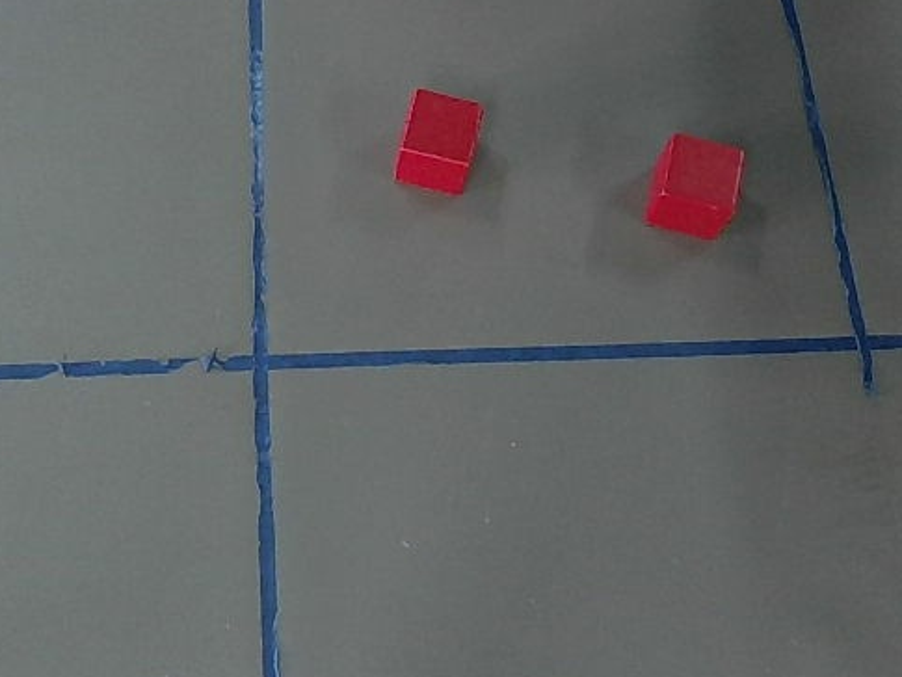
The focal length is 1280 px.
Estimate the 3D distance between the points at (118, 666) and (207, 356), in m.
0.196
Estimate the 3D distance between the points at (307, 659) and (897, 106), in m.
0.568
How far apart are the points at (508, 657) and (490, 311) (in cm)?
21.8
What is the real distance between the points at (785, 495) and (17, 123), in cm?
56.9
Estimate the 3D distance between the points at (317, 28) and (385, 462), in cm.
32.3
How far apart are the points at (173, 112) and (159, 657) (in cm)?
36.6
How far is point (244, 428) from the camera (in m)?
0.815
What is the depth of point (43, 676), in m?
0.751
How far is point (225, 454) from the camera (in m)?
0.812
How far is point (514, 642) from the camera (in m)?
0.773
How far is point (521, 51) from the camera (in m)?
0.939
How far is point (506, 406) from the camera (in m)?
0.829
